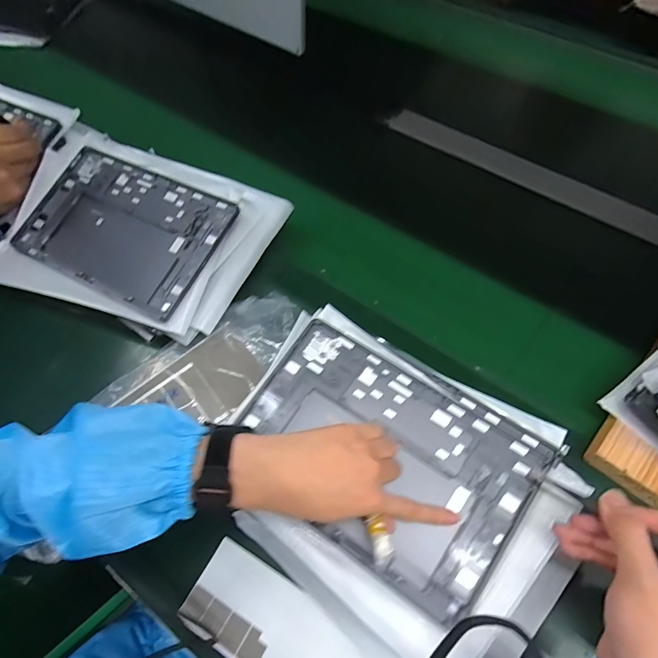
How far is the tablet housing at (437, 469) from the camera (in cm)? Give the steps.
Endpoints: (256, 388), (507, 543)
True size: about 26.9 cm
Apparent size = sqrt((507 - 256)^2 + (543 - 388)^2) = 295 px
Focal length: about 390 px
Depth = focal length * true size / apparent size = 390 * 26.9 / 295 = 35.6 cm
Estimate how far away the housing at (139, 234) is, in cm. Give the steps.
Endpoints: (50, 188), (204, 265)
True size: about 21.3 cm
Apparent size = sqrt((204 - 50)^2 + (265 - 188)^2) = 172 px
Depth = focal length * true size / apparent size = 390 * 21.3 / 172 = 48.3 cm
